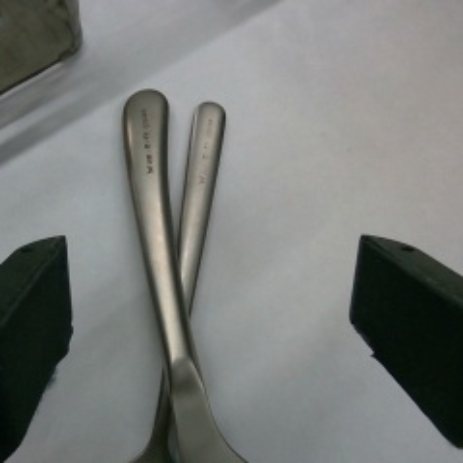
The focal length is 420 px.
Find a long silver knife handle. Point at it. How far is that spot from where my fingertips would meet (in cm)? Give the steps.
Where the fingertips would meet: at (214, 259), depth: about 11.4 cm
Long silver knife handle: at (147, 105), depth: about 16.7 cm
Ahead = object depth - fingertip depth = 16.7 - 11.4 = 5.3 cm
Right of the fingertips: about -2.2 cm
Down from the fingertips: about -5.8 cm
Total distance = sqrt(ahead^2 + right^2 + down^2) = sqrt(5.3^2 + (-2.2)^2 + (-5.8)^2) = 8.2 cm
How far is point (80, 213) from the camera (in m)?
0.15
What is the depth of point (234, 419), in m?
0.14
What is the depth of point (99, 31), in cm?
17.9
